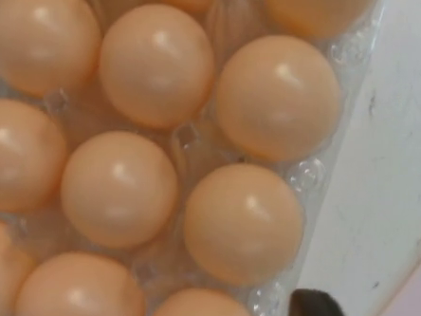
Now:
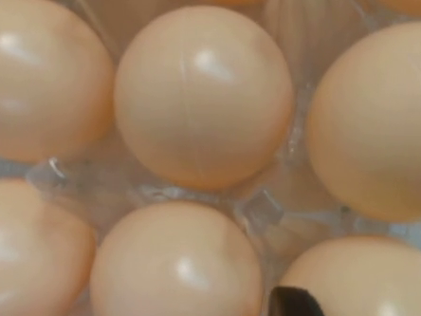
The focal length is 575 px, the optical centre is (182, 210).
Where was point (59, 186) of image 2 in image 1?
[51, 116]
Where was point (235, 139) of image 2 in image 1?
[174, 95]
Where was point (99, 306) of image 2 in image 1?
[75, 194]
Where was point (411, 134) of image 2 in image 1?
[276, 102]
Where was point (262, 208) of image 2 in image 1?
[187, 147]
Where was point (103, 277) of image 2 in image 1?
[80, 175]
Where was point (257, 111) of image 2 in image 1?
[189, 80]
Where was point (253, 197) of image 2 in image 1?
[182, 139]
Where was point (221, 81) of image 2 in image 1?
[169, 57]
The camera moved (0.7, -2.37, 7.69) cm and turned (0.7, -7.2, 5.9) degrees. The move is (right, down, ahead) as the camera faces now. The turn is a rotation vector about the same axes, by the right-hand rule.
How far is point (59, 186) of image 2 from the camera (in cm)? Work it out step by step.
In image 1: (51, 116)
Lens distortion: small
Without the rotation = (51, 116) rotated by (-0.7, 7.2, -5.9) degrees = (117, 135)
Shift in x = 117 - 59 = 58 px
Pixels from centre = 117 - 182 = -65 px
Depth = (focal length * move right - pixels from centre * move ahead) / shift = (575 * 0.7 - (-65) * 7.69) / 58 = (402.5 - (-499.85)) / 58 = 902.35 / 58 = 15.6 cm
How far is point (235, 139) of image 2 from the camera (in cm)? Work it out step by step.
In image 1: (174, 95)
Lens distortion: small
Without the rotation = (174, 95) rotated by (-0.7, 7.2, -5.9) degrees = (235, 99)
Shift in y = 99 - 139 = -40 px
Pixels from centre = 99 - 210 = -111 px
Depth = (focal length * move down - pixels from centre * move ahead) / shift = (575 * (-2.37) - (-111) * 7.69) / (-40) = (-1362.75 - (-853.59)) / (-40) = -509.16 / (-40) = 12.7 cm
